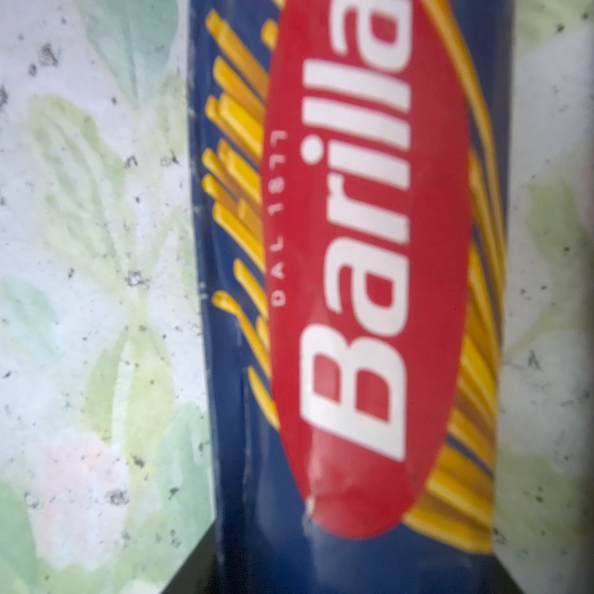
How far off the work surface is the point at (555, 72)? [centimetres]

Its height is 0.0 cm.

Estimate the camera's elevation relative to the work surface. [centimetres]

The camera is at 9.7 cm.

